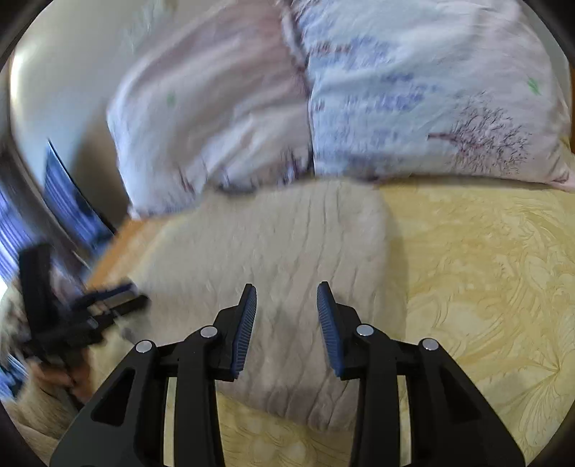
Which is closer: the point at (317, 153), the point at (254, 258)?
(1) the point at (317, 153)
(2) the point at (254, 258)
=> 2
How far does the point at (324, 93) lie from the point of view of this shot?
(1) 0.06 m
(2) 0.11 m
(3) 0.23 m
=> 3
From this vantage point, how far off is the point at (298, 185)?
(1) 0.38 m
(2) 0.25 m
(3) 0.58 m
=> 2
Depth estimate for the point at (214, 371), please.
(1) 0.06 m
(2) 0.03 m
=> 1
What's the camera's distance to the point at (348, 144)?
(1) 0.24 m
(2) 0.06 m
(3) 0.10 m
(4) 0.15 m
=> 1
